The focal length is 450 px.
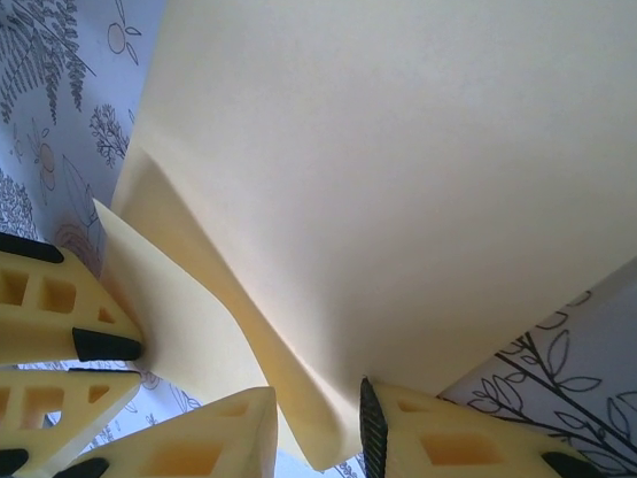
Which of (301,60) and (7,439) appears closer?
(301,60)

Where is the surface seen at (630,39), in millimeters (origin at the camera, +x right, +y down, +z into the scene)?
(39, -25, 55)

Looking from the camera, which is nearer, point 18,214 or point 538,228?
point 538,228

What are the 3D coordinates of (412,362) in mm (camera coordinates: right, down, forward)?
(18, 24, 86)

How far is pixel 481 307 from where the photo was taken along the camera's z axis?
0.247 ft

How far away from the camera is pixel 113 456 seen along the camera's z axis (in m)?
0.064

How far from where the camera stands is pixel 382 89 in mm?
77

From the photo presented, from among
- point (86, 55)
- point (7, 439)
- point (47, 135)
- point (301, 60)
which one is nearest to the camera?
point (301, 60)

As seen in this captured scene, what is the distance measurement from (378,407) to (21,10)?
6.73 inches

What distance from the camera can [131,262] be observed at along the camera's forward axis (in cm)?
13.8

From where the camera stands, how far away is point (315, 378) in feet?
0.337

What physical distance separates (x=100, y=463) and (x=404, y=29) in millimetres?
80

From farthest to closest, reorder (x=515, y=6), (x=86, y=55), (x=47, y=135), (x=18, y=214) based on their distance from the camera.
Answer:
1. (x=18, y=214)
2. (x=47, y=135)
3. (x=86, y=55)
4. (x=515, y=6)

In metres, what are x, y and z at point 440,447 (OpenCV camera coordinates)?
(0.019, 0.033, 0.072)

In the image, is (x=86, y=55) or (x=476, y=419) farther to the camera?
(x=86, y=55)

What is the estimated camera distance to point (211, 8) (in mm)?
97

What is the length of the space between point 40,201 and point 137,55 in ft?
0.305

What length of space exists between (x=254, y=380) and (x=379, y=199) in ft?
0.202

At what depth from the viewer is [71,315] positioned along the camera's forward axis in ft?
0.436

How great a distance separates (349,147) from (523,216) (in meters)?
0.033

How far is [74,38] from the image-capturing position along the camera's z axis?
134mm

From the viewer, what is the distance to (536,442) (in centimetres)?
6.6

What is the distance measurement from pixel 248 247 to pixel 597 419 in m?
0.075
